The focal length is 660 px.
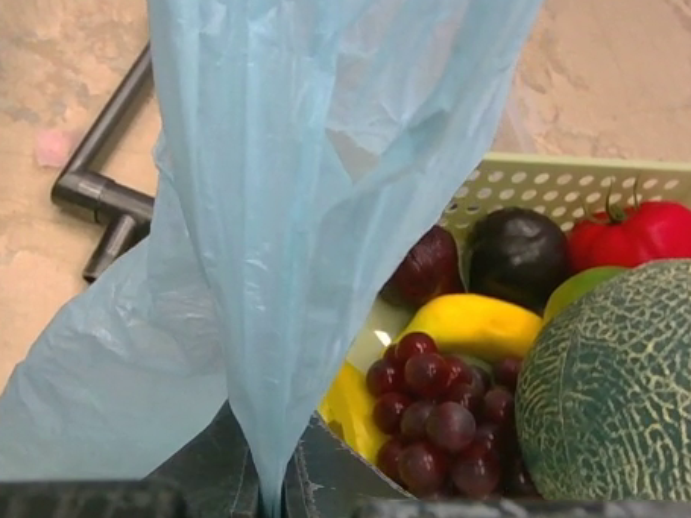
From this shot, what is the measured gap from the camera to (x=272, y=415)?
0.272ft

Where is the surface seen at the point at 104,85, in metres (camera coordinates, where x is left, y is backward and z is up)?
(0.166, -0.440, 0.119)

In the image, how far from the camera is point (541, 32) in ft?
1.939

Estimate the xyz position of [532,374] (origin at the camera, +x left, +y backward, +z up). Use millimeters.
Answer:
(-72, -264, -45)

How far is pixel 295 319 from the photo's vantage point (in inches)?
3.44

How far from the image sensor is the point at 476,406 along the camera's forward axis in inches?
11.98

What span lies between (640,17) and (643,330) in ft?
1.664

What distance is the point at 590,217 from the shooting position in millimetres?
431

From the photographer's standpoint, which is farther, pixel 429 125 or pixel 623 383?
pixel 623 383

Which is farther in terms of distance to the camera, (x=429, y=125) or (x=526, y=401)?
(x=526, y=401)

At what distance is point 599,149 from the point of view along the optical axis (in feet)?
1.754

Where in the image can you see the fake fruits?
[447, 413]

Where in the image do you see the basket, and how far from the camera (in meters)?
(597, 180), 0.410 meters

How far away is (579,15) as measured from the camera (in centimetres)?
61.8

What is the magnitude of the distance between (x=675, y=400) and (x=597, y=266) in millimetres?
181

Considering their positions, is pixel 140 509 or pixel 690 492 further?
pixel 690 492

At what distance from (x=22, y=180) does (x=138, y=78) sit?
0.329 feet

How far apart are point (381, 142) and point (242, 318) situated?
3.2 cm

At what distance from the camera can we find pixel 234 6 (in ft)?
0.289
